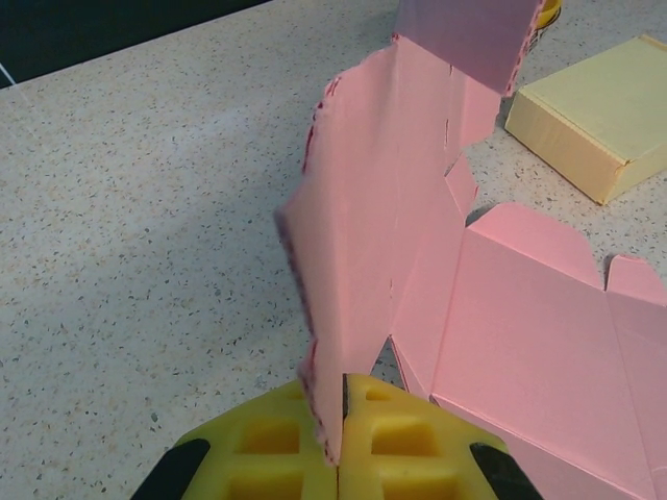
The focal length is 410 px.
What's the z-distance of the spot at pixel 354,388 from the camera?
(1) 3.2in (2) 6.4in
1
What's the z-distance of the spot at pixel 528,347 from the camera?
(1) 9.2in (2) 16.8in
1
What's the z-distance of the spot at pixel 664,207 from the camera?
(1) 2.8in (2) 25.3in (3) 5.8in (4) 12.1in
4
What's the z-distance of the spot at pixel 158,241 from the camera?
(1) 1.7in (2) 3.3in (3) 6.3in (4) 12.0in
4
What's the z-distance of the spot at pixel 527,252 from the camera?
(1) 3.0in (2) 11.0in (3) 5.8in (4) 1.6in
2
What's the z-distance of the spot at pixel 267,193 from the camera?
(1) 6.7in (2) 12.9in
2
